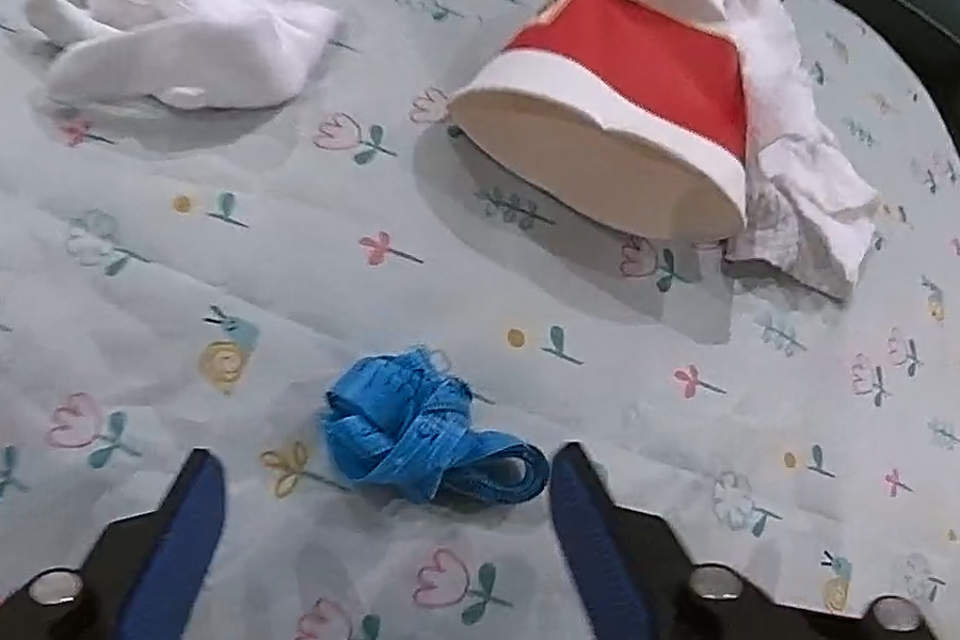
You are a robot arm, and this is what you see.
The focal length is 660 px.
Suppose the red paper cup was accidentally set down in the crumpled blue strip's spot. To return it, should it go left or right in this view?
right
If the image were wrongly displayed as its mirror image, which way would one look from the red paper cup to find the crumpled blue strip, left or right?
right
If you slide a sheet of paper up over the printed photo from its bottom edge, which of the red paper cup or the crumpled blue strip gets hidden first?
the crumpled blue strip
